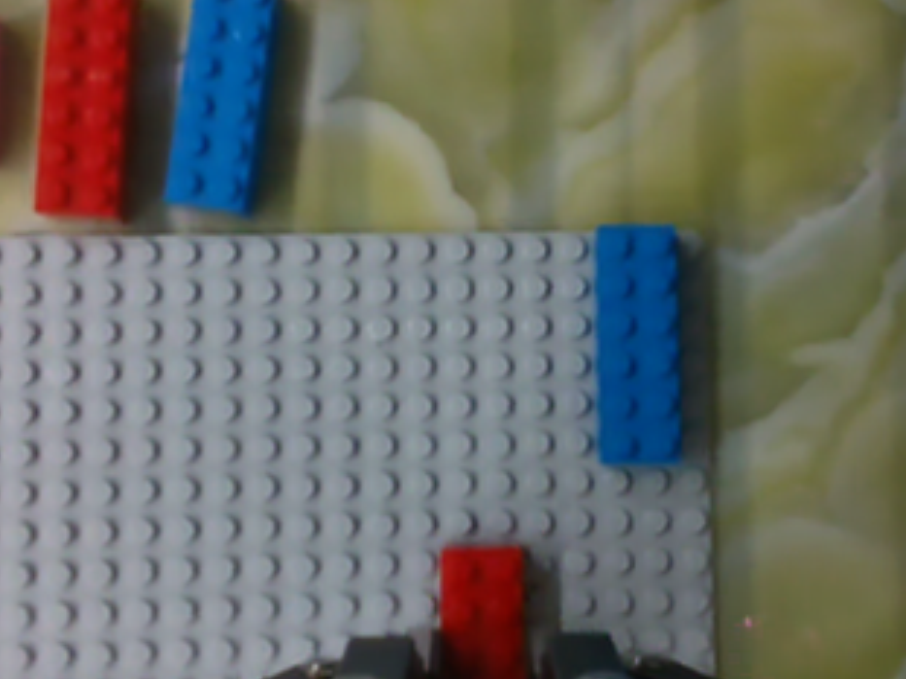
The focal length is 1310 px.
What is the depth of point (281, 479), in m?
0.267
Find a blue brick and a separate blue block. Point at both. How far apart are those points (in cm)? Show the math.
Blue brick: at (642, 316), depth ≈ 26.3 cm
Separate blue block: at (225, 80), depth ≈ 26.4 cm
Offset across the image ≈ 9.6 cm
Depth offset = 26.4 − 26.3 = 0.1 cm
Straight-line distance = √(offset across the image² + depth offset²) = √(9.6² + 0.1²) = 9.6 cm
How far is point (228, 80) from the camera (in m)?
0.264
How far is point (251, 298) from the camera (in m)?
0.268
